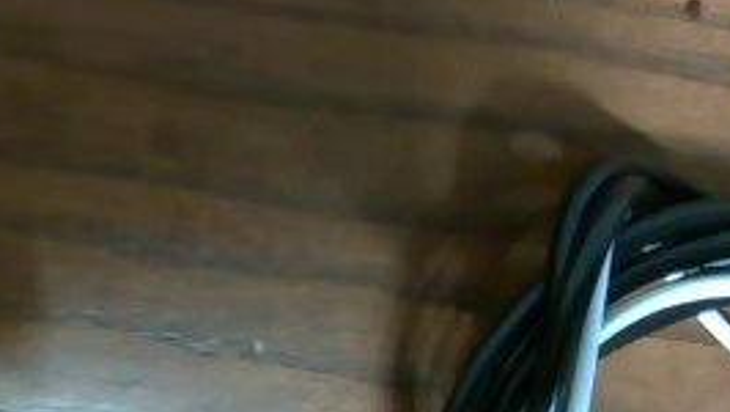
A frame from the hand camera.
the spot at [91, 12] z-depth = 11.4 centimeters
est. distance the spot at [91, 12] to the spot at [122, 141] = 1.7 centimeters
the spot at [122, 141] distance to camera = 11.7 centimeters
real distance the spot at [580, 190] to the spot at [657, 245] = 1.3 centimeters
